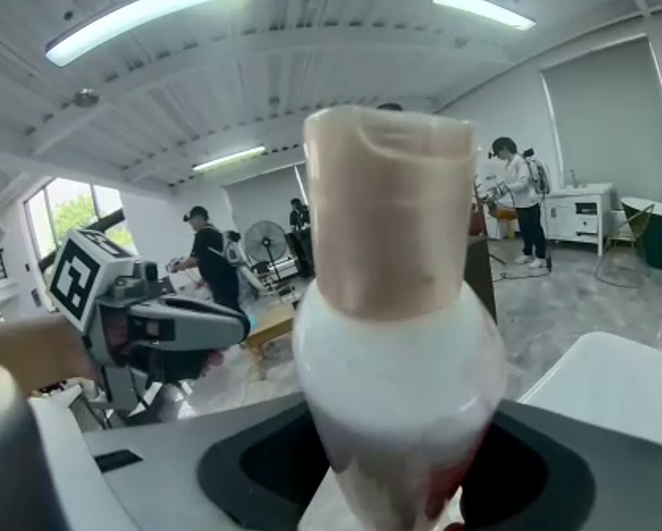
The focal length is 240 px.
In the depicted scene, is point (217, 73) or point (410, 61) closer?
point (217, 73)

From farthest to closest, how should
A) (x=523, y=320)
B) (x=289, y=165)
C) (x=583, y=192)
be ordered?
(x=289, y=165), (x=583, y=192), (x=523, y=320)

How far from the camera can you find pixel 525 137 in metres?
2.63

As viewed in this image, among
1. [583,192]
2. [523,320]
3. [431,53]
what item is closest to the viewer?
[523,320]

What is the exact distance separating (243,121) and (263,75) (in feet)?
3.52

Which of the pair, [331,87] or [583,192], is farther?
[331,87]

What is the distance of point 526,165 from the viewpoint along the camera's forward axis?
5.889 ft

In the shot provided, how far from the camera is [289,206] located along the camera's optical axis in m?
5.38

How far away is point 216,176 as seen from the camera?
5.00 m

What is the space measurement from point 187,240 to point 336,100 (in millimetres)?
3999

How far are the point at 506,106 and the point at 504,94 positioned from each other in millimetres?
212

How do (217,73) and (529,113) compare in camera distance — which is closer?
(217,73)

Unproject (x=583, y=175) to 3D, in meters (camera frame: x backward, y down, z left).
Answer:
(-1.982, -1.301, -3.315)

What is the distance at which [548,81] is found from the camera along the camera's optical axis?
6.409ft

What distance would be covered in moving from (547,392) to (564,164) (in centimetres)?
367.9

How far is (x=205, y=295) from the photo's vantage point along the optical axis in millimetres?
4504

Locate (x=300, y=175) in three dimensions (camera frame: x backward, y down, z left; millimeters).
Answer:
(-5295, -1991, 737)

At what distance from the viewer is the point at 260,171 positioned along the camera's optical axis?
5.15 meters

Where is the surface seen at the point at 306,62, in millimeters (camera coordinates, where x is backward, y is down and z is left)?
(-2247, -2201, 394)

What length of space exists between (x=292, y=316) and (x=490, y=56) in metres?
3.88

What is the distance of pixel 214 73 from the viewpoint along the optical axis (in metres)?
2.00

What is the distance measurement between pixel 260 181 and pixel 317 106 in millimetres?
2260

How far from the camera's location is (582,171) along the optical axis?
1991mm
